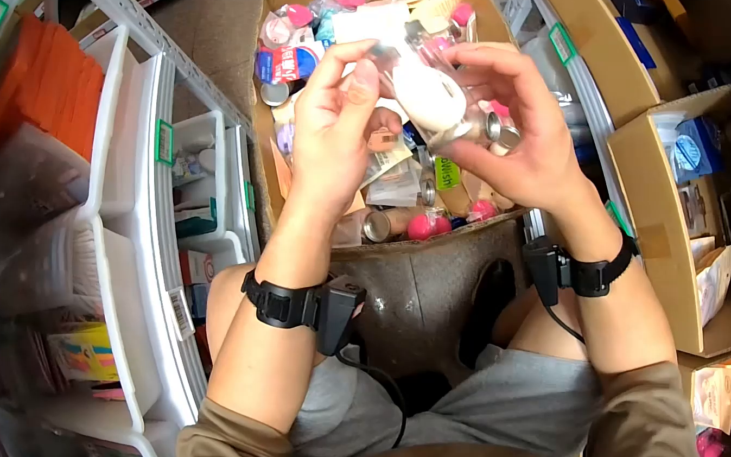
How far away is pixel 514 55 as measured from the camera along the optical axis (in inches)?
6.83

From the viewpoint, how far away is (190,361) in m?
0.399

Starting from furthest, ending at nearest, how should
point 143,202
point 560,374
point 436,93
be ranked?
1. point 143,202
2. point 560,374
3. point 436,93

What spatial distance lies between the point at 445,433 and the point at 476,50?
0.453 meters

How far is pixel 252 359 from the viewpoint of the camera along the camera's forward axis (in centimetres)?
26.4

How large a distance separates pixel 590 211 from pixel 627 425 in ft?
0.661

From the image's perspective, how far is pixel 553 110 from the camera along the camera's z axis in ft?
0.605

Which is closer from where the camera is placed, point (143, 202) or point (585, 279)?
point (585, 279)

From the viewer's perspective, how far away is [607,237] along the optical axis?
0.234 m

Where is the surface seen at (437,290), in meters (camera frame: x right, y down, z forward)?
(0.191, 0.163, 0.862)

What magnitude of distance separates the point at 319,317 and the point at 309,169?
124 millimetres

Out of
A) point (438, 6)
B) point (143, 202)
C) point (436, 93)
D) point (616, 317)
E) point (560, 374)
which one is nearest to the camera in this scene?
point (436, 93)

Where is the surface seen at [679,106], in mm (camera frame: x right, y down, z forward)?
(357, -151, 238)

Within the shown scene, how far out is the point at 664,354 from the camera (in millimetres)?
224

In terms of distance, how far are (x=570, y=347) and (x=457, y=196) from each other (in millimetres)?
309

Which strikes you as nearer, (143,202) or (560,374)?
(560,374)

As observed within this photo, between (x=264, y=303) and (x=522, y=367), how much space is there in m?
0.330

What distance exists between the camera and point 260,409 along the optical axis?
271 millimetres

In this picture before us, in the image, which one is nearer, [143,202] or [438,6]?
[143,202]

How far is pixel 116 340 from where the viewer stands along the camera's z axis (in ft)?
0.944

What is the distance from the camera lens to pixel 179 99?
0.946 m

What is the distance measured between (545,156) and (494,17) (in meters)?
0.474

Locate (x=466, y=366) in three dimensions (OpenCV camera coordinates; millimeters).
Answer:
(255, 357, 784)
